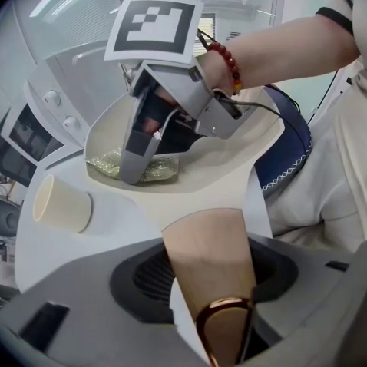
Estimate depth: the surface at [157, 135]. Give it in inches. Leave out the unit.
3.9
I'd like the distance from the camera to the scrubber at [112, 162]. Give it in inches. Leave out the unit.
5.6
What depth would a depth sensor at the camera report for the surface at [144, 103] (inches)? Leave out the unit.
3.2
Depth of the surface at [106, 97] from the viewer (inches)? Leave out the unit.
10.0
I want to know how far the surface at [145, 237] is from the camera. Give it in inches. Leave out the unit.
6.3
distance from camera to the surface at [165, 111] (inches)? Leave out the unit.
3.5
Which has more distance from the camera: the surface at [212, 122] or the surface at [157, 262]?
surface at [212, 122]
